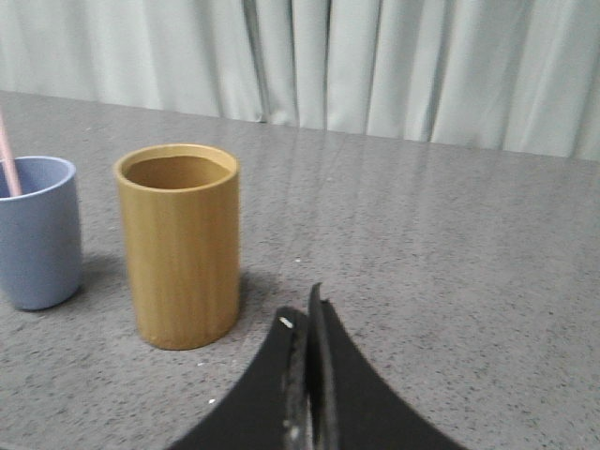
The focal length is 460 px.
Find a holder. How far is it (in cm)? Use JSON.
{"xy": [179, 247], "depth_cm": 29.9}
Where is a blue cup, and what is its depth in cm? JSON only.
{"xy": [35, 232], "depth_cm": 33.3}
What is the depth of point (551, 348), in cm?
35.6
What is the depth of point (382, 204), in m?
0.56
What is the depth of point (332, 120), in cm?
79.4
